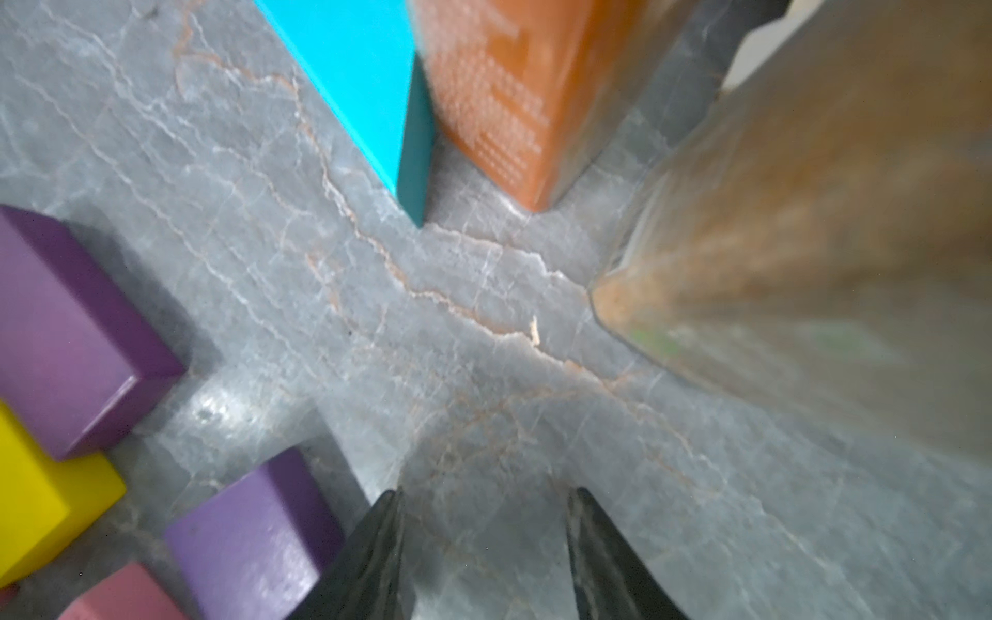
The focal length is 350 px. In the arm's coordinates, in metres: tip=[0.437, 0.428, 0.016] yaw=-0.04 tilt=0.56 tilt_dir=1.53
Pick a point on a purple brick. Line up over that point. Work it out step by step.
Purple brick: at (252, 547)
Spot straight below the gripper: (487, 502)
Gap right in the image ~ -0.056 m
Gap up in the image ~ -0.004 m
Image right, in the arm's axes = (cos(yaw), sin(yaw)) = (cos(-0.04), sin(-0.04)) = (0.999, -0.040)
Image up, in the arm's axes = (-sin(yaw), cos(yaw)) = (0.040, 0.999)
Move = gap right * image right + gap up * image up = -0.056 * (0.999, -0.040) + (-0.004) * (0.040, 0.999) = (-0.056, -0.002) m
Goal = tip + move = (0.437, 0.428) + (-0.056, -0.002) = (0.381, 0.426) m
Distance to move = sqrt((-0.056)**2 + (-0.002)**2) = 0.056 m
Lined up to begin with (within 0.02 m)? 0.056 >= 0.02, so no
